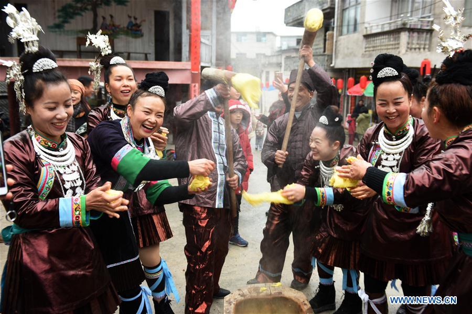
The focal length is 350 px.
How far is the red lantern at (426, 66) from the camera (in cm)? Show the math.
Edges: (425, 58), (425, 75)
Real span ≈ 39.8 cm
Span in the image = 75 − 58 = 17 px
Distance = focal length × real span ÷ span in the image = 350 × 39.8 ÷ 17 = 819.4 cm
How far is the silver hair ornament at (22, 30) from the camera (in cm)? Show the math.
Edges: (2, 9), (38, 49)
Real span ≈ 28.3 cm
Span in the image = √((38 − 2)² + (49 − 9)²) = 54 px
Distance = focal length × real span ÷ span in the image = 350 × 28.3 ÷ 54 = 183.4 cm
